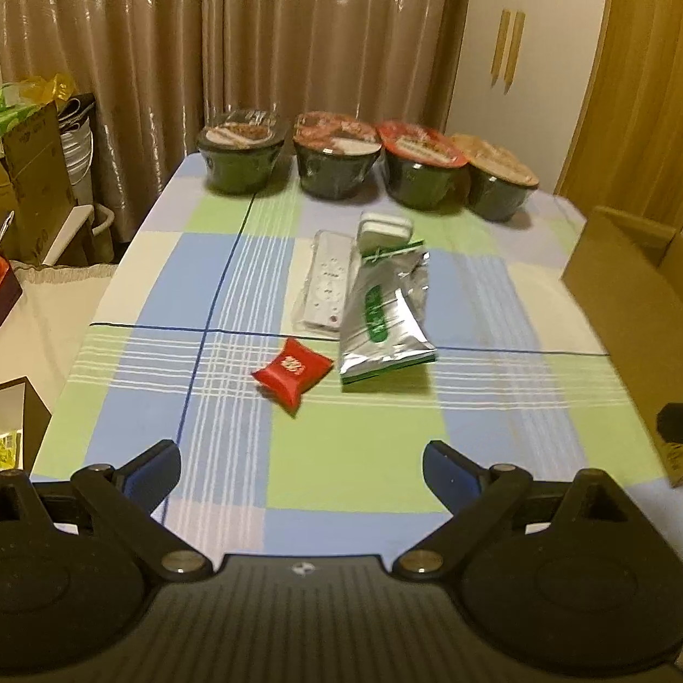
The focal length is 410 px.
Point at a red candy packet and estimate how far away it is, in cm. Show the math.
Pixel: (297, 369)
Endpoints: (278, 355), (311, 387)
Size in pixels = √((311 - 278)² + (387 - 355)²) = 46 px
Physical size ≈ 3.9 cm
Depth = focal length · physical size / size in pixels = 410 · 3.9 / 46 = 34.8 cm
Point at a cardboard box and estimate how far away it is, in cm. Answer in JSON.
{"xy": [651, 327], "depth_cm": 31.9}
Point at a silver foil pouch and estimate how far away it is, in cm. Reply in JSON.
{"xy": [385, 311], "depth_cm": 34.8}
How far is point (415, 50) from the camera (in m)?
1.134
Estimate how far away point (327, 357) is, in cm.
37.3
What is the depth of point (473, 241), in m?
0.537
